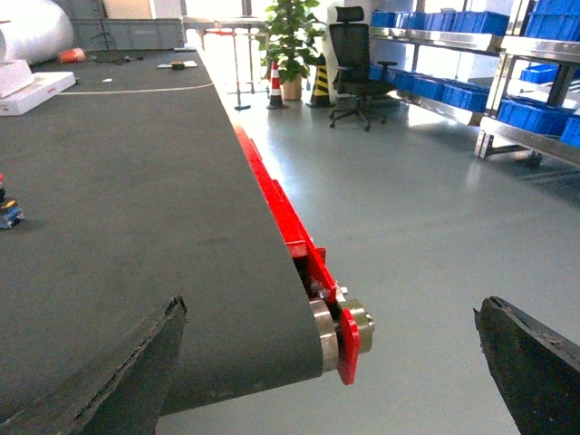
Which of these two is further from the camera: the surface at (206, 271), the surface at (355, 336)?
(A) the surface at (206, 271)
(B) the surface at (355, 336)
(A)
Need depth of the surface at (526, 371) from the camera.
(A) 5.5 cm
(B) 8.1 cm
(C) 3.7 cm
(B)
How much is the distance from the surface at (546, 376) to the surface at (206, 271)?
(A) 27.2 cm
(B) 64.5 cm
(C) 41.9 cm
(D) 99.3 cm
(C)
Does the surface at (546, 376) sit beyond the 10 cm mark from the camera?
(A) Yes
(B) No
(B)
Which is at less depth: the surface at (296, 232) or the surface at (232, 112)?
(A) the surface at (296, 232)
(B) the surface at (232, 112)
(A)
